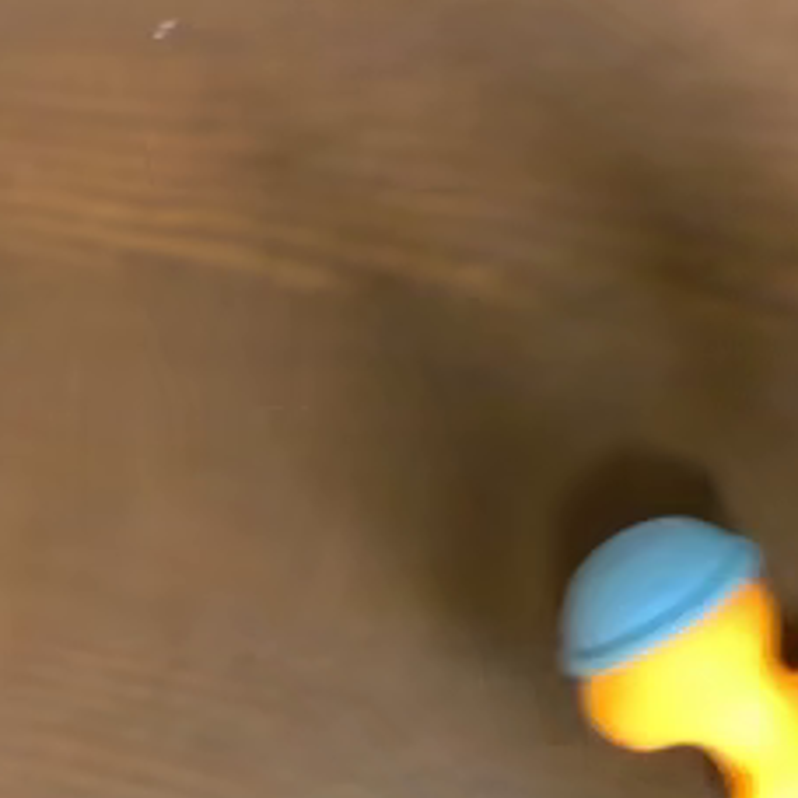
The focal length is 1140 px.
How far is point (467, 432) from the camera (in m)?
0.337
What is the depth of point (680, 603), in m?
0.262
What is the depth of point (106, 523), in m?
0.335
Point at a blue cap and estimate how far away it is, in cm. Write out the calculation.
Location: (670, 565)
Endpoints: (560, 632), (735, 536)
Apparent size = √((735 − 560)² + (632 − 536)²) = 200 px
Real size ≈ 4.8 cm
Distance = focal length × real size ÷ apparent size = 1140 × 4.8 ÷ 200 = 27.4 cm
